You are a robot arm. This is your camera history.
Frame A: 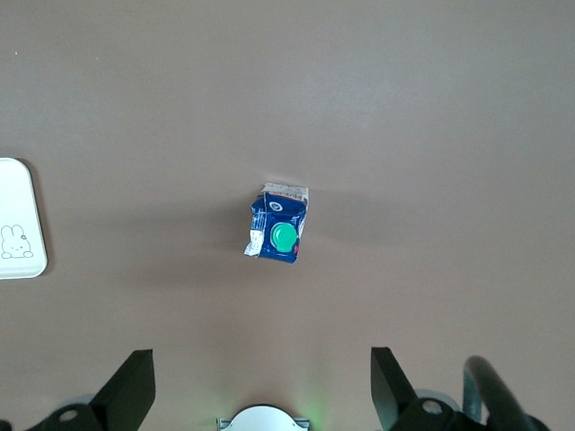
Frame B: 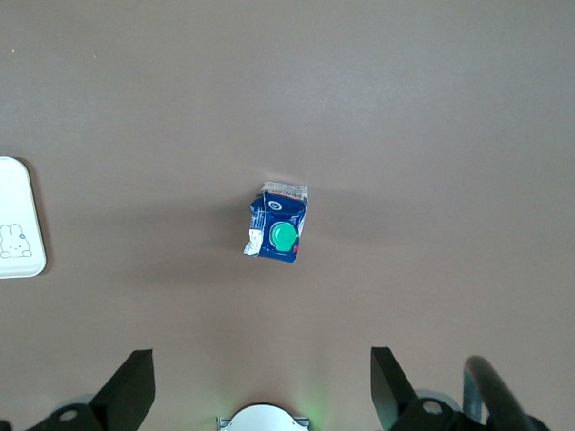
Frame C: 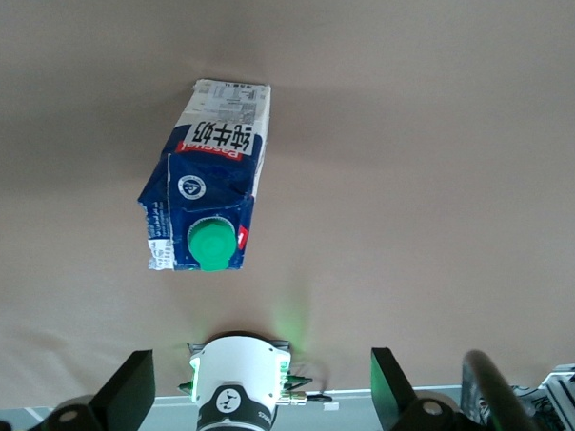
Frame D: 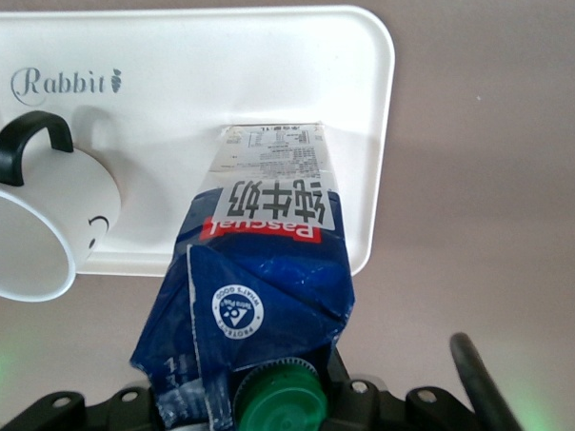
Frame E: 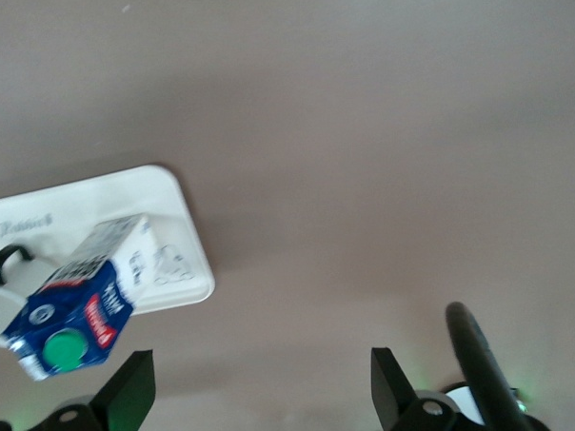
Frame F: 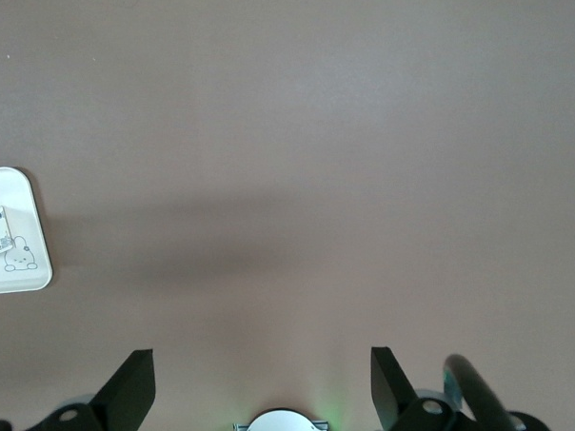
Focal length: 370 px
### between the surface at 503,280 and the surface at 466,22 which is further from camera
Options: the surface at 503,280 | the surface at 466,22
the surface at 503,280

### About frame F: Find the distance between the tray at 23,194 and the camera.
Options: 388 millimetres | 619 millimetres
619 millimetres

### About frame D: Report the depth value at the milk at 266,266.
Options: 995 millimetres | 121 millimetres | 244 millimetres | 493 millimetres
121 millimetres

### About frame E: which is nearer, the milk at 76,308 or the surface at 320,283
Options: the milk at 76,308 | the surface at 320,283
the milk at 76,308

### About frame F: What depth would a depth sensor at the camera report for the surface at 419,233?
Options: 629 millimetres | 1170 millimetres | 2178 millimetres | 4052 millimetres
629 millimetres

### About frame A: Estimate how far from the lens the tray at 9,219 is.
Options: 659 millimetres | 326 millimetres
659 millimetres

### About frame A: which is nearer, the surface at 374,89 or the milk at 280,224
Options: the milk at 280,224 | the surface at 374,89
the milk at 280,224

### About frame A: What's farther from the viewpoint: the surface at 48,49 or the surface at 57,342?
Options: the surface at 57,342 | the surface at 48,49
the surface at 57,342

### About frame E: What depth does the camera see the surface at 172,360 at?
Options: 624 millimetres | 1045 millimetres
624 millimetres

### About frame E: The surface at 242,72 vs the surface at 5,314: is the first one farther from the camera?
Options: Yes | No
No

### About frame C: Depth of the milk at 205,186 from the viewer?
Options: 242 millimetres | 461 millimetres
242 millimetres

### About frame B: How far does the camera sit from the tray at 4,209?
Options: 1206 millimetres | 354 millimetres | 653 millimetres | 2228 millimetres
653 millimetres

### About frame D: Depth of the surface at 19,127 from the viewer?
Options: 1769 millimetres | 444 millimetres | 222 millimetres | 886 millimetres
222 millimetres

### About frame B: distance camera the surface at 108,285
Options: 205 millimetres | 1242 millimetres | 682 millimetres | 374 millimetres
682 millimetres

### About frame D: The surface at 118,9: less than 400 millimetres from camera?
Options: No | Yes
Yes

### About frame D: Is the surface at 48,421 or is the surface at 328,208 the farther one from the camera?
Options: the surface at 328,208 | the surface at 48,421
the surface at 328,208

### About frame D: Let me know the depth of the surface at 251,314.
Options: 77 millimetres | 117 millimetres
117 millimetres

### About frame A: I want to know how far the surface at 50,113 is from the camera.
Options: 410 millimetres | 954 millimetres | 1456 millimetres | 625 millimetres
625 millimetres

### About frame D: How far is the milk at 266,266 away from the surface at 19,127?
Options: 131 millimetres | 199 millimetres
199 millimetres

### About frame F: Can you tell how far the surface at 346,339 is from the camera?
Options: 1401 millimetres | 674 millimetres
674 millimetres

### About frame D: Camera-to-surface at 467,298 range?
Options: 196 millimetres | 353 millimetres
353 millimetres

